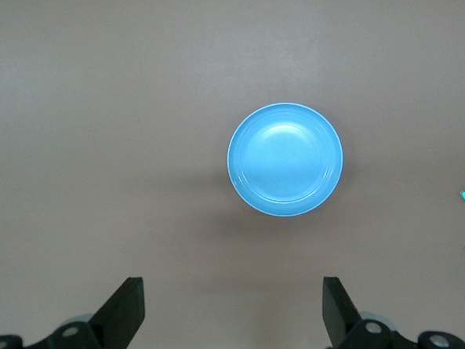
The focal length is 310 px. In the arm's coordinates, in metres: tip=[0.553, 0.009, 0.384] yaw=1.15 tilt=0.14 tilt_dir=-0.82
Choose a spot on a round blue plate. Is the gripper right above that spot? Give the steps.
Round blue plate: at (285, 159)
Going straight down, the gripper lands at: (259, 157)
Gap right in the picture ≈ 0.045 m
Gap up in the picture ≈ -0.005 m
Picture right, in the arm's axes = (cos(yaw), sin(yaw)) = (cos(1.15), sin(1.15)) = (0.408, 0.913)
Picture up, in the arm's axes = (-sin(yaw), cos(yaw)) = (-0.913, 0.408)
Move = gap right × picture right + gap up × picture up = 0.045 × (0.408, 0.913) + (-0.005) × (-0.913, 0.408) = (0.023, 0.039) m
New position = tip + move = (0.553, 0.009) + (0.023, 0.039) = (0.576, 0.048) m
Distance to move = √(0.023² + 0.039²) = 0.045 m
Lined up (within 0.02 m)? 0.045 ≥ 0.02, so no
